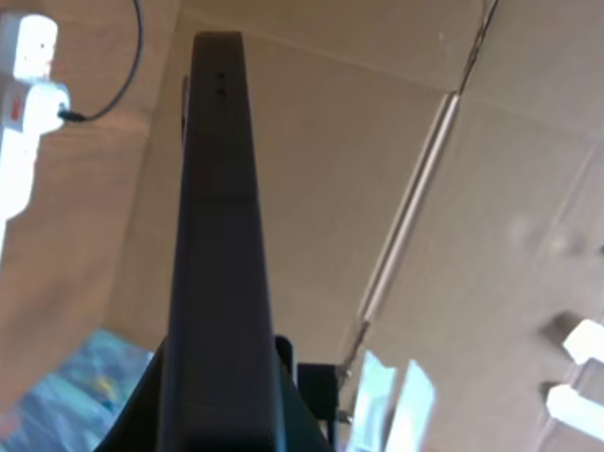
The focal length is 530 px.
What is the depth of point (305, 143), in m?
0.84
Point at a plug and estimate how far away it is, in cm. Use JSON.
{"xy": [28, 99], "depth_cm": 47.5}
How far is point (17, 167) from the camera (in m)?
0.54
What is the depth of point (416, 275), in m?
0.82
